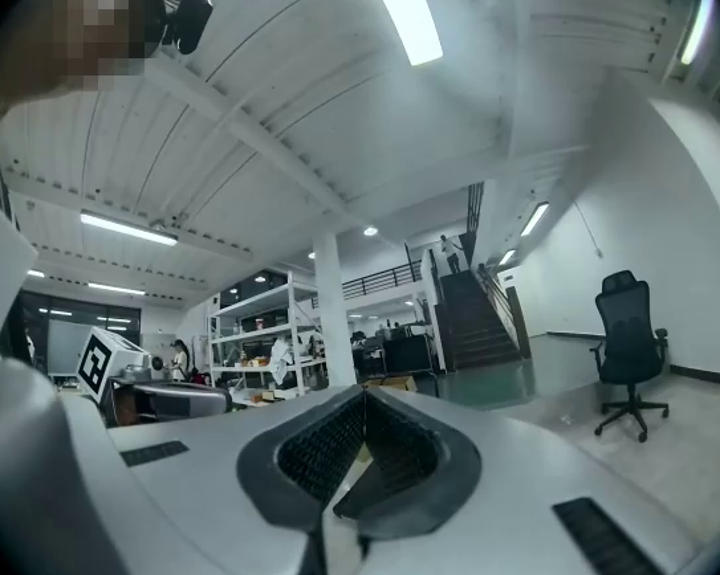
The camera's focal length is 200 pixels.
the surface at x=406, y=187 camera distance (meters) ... 2.18
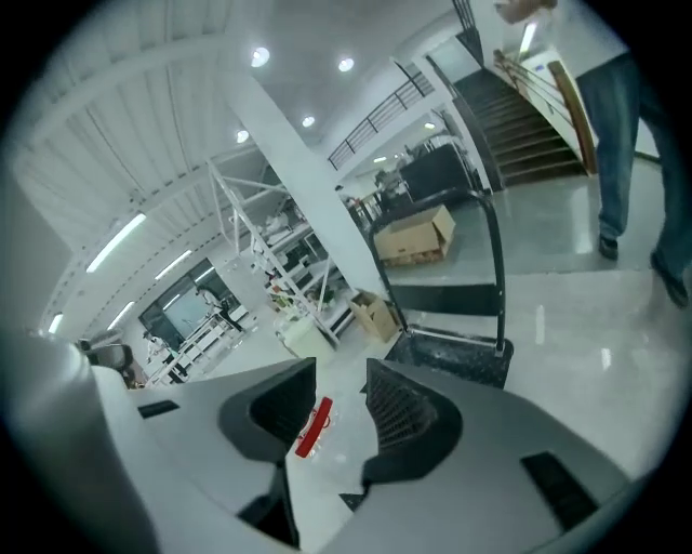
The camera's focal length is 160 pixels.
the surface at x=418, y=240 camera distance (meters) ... 1.16
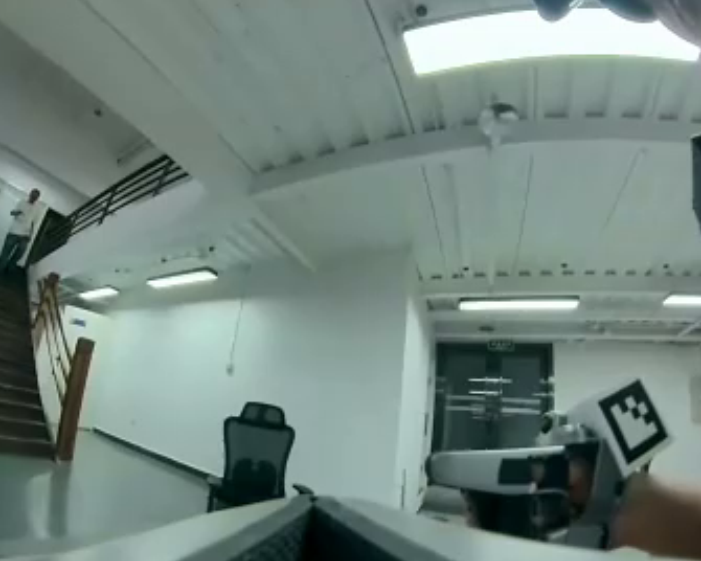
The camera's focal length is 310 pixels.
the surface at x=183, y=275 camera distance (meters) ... 3.26
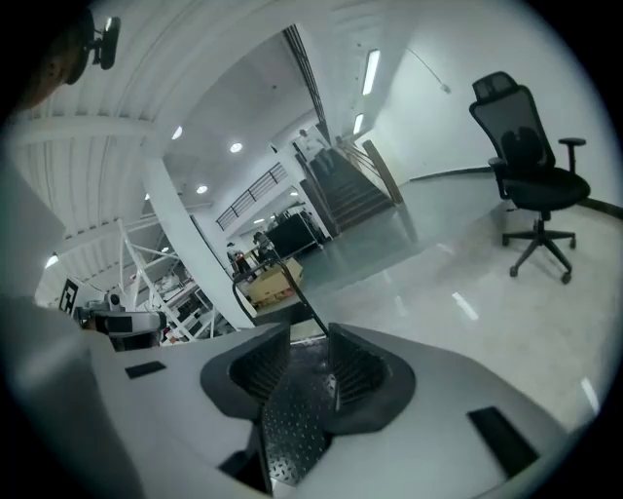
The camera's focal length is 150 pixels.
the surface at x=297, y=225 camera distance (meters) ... 2.56
